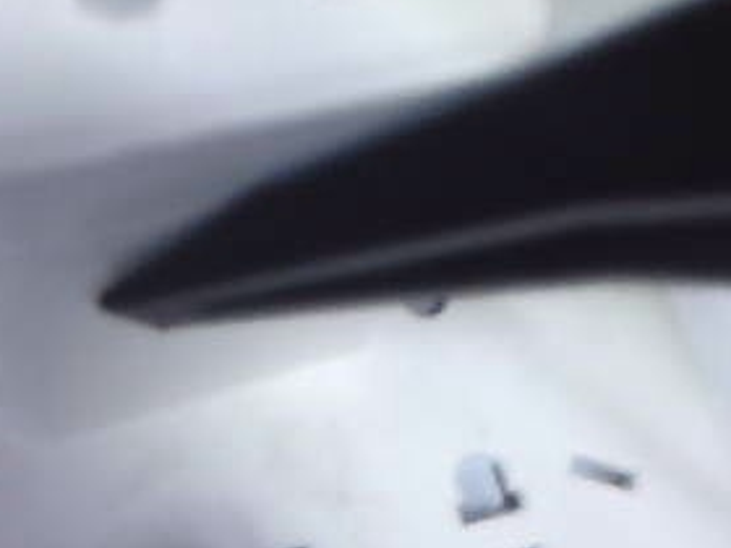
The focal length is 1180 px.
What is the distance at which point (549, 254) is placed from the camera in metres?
0.086

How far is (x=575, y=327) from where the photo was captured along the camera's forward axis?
151 millimetres

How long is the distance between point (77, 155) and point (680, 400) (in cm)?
9.7

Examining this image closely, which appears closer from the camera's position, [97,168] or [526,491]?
[97,168]

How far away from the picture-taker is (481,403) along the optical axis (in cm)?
14.5

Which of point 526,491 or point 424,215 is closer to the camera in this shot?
point 424,215

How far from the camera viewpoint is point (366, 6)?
0.079 m

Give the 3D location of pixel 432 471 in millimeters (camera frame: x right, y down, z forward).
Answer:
(8, 23, 140)

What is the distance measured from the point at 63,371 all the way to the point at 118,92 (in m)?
0.046

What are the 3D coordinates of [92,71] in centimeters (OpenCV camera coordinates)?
(-1.8, -1.3, 7.6)

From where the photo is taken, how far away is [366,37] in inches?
3.09

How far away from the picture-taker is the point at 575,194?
7.3cm

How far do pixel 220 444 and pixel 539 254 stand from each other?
0.063 metres

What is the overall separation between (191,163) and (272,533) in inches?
2.62

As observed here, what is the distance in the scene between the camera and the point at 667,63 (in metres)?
0.072

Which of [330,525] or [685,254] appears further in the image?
[330,525]

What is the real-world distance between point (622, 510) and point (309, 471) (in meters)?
0.037

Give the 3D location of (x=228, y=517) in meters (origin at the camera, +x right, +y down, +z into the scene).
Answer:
(-0.015, 0.027, 0.135)

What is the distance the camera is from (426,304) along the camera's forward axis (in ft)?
0.486

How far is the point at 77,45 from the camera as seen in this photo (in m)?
0.076

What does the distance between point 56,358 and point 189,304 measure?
0.082 feet
